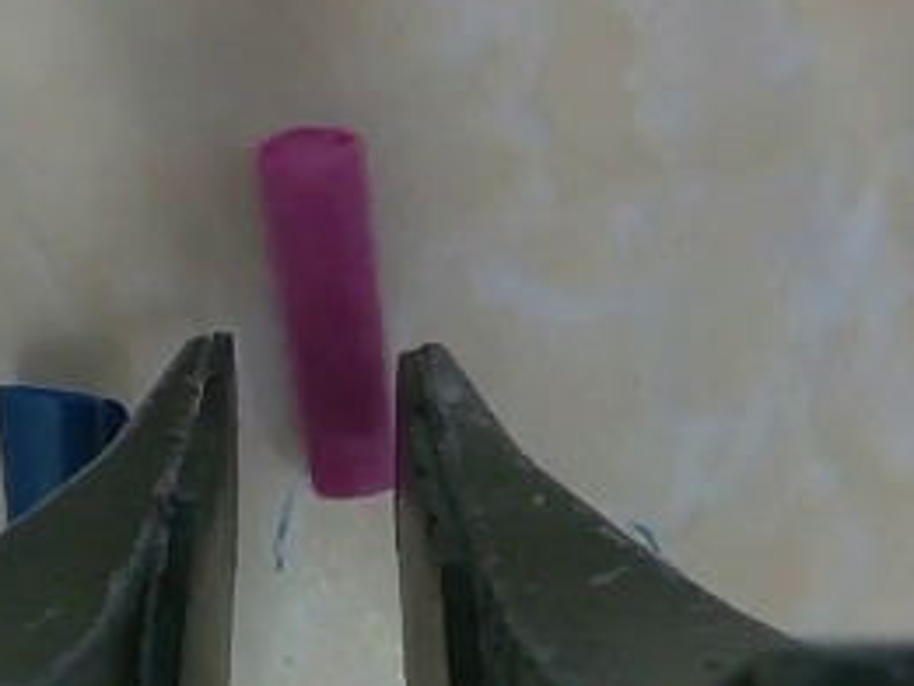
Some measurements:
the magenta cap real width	0.011 m
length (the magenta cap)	0.044 m
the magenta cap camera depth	0.155 m
